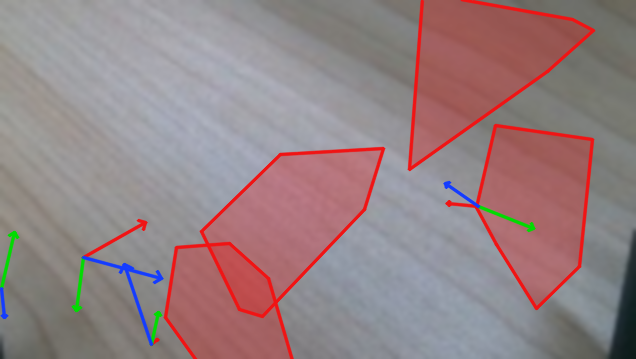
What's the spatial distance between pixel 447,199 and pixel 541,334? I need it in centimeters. 2.6
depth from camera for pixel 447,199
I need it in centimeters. 11.2
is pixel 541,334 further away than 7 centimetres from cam yes
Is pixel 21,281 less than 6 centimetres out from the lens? no
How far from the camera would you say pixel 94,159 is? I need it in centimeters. 10.9
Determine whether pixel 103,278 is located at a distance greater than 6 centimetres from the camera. yes
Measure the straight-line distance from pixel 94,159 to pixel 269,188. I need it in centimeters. 3.1
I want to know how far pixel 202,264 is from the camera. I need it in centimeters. 10.2
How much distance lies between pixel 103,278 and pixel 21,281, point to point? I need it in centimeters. 1.3
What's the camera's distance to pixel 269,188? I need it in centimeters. 11.0
